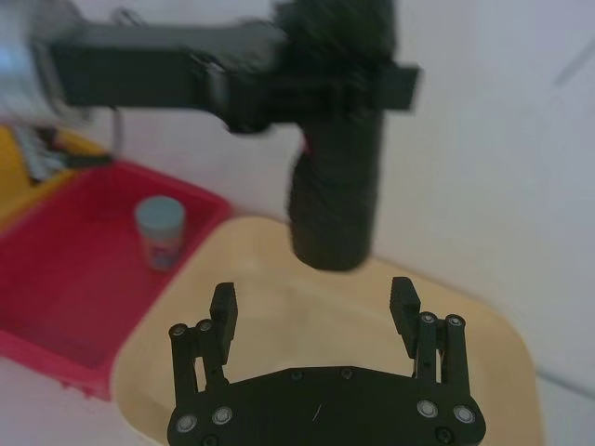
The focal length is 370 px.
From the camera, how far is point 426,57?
28.8 cm

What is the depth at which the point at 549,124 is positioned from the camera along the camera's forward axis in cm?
28.6

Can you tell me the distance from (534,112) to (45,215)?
479 mm

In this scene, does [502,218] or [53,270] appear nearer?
[502,218]

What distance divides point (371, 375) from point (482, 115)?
26.5 centimetres

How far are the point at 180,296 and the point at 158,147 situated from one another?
196 millimetres

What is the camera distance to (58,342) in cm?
35.6

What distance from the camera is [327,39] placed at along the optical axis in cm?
13.7

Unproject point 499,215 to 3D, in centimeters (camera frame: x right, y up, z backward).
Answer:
(19.3, 0.8, -35.0)

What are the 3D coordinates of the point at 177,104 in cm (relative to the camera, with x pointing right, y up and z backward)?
(-5.1, 5.0, -15.2)

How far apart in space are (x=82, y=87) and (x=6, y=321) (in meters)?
0.332

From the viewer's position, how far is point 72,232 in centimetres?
44.0

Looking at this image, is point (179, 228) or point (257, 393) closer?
point (257, 393)

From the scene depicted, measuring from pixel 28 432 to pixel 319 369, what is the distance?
334mm

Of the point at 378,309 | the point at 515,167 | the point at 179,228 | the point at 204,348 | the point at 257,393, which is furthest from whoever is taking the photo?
the point at 378,309

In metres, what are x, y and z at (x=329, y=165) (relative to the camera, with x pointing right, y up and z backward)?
(0.015, 0.027, -0.176)

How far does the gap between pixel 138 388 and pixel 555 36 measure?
0.424 meters

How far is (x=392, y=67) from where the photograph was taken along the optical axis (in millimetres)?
146

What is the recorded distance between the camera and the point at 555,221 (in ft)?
1.095

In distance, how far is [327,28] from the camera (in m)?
0.135

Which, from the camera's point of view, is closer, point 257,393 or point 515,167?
point 257,393

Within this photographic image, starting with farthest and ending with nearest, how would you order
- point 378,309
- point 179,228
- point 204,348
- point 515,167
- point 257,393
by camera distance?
point 378,309, point 179,228, point 515,167, point 204,348, point 257,393

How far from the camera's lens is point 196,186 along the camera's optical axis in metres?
0.464
